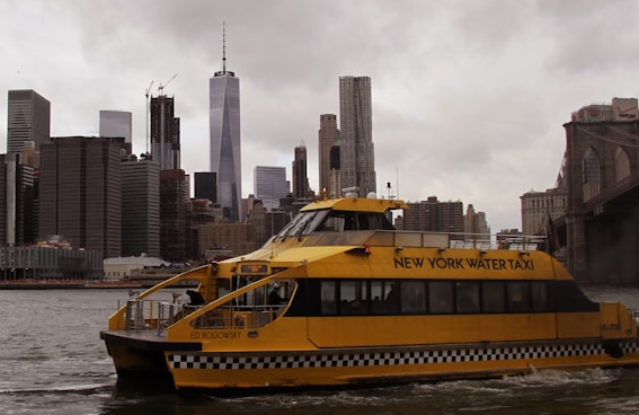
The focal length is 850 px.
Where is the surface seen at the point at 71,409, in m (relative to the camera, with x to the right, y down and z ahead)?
(-4.69, 3.83, 15.75)

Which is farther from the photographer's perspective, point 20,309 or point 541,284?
point 20,309

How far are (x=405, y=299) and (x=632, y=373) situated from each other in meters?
6.87

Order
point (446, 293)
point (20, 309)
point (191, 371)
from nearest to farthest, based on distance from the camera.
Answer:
point (191, 371)
point (446, 293)
point (20, 309)

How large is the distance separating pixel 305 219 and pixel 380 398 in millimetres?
5077

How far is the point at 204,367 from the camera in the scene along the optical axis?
1581 cm

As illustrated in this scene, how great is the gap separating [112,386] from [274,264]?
468cm

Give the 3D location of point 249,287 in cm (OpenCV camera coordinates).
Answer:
(-134, 153, 1616)

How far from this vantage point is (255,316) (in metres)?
16.5

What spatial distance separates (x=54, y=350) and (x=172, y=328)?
1445cm

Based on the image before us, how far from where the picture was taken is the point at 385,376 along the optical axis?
1748 cm

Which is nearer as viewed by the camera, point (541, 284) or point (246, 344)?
point (246, 344)

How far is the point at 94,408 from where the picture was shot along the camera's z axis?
625 inches

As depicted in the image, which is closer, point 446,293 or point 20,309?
point 446,293

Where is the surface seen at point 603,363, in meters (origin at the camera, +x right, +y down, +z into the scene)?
(6.83, 3.77, 21.01)

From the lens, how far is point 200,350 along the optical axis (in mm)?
15805

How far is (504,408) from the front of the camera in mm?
16118

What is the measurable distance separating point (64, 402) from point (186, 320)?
323 centimetres

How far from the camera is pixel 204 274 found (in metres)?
19.3

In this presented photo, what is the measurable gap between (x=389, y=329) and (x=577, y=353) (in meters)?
5.48

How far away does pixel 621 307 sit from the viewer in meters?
21.8

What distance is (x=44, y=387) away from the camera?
61.3ft

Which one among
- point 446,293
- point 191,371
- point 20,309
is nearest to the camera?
point 191,371
